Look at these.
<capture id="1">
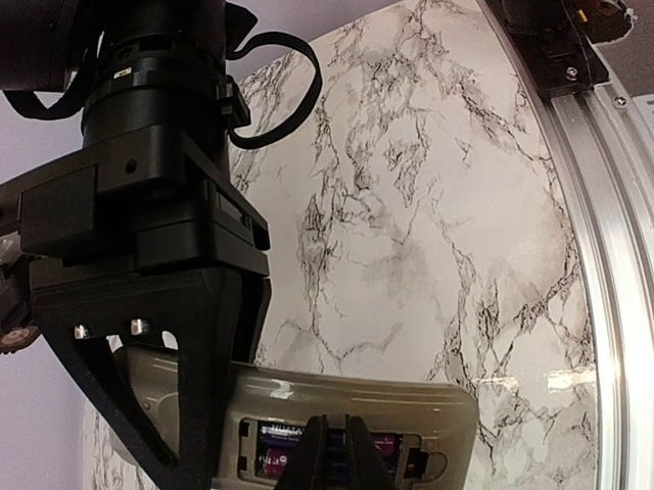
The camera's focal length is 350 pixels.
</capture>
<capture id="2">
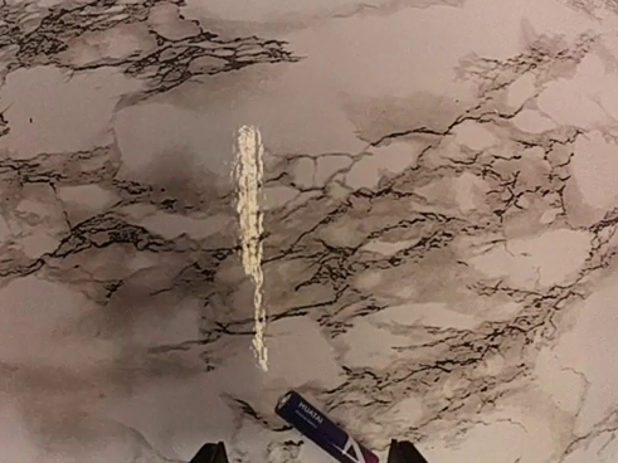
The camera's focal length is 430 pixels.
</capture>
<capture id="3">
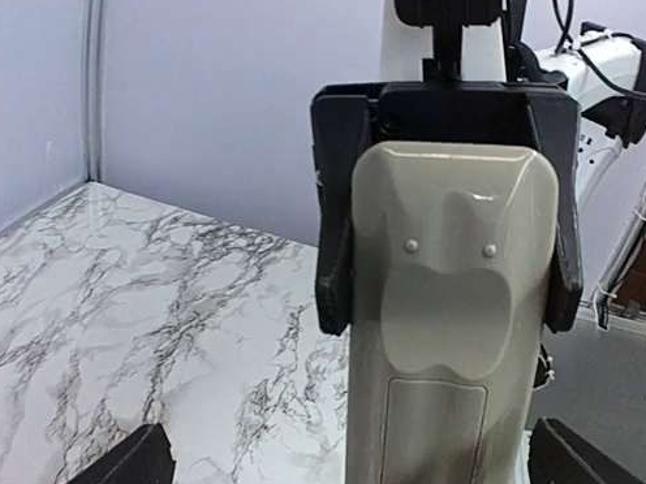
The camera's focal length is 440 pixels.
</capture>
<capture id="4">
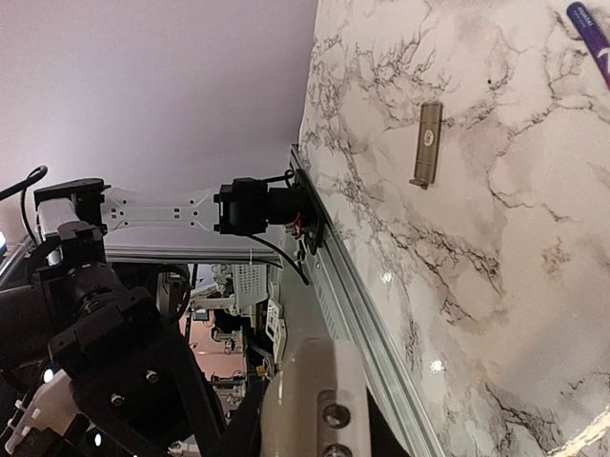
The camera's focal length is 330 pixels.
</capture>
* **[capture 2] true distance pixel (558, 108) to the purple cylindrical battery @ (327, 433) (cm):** 18.8
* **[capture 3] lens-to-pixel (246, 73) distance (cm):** 67.3
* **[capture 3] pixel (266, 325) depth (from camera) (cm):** 55.2
